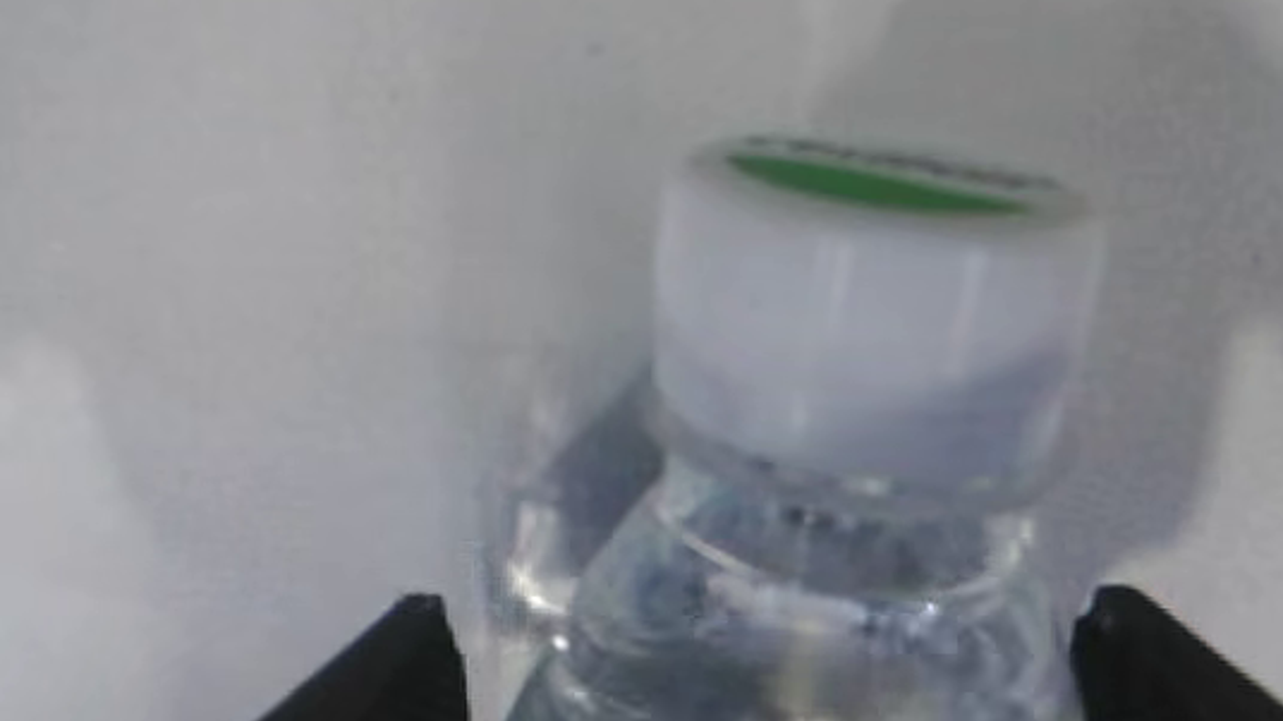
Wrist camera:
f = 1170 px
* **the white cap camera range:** 103 mm.
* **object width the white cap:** 42 mm.
